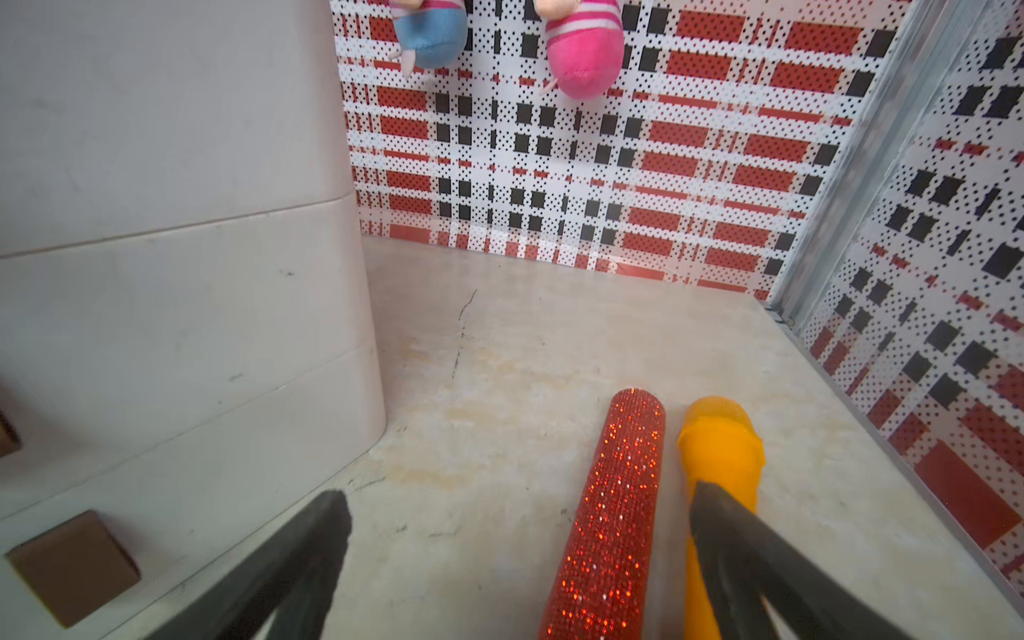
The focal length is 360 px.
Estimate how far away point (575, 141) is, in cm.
48.0
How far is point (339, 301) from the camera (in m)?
0.181
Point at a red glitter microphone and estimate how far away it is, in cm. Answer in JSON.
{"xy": [595, 603], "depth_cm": 15.1}
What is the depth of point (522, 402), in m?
0.288
